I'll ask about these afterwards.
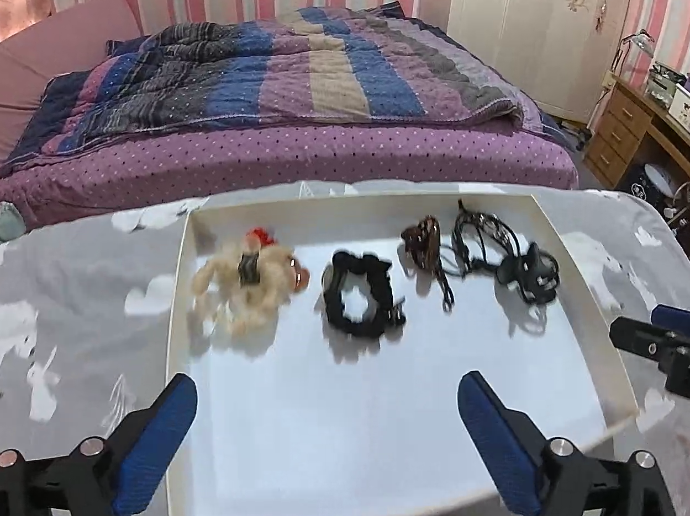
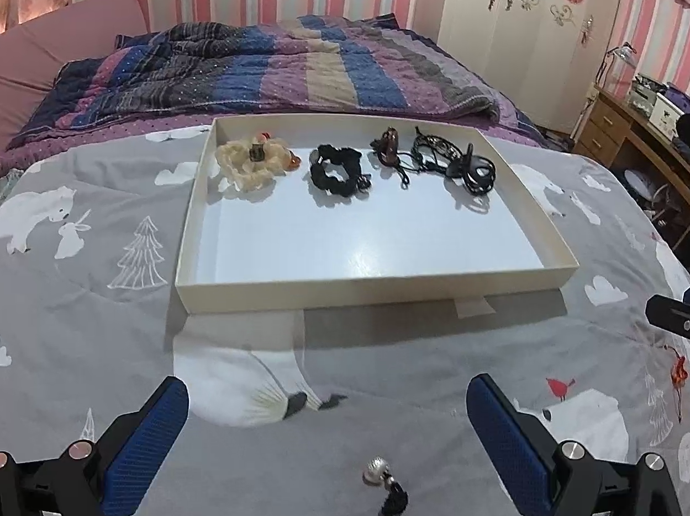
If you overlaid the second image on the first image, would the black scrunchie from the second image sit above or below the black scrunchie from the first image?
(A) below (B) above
B

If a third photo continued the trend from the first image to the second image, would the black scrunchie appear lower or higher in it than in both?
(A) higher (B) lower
A

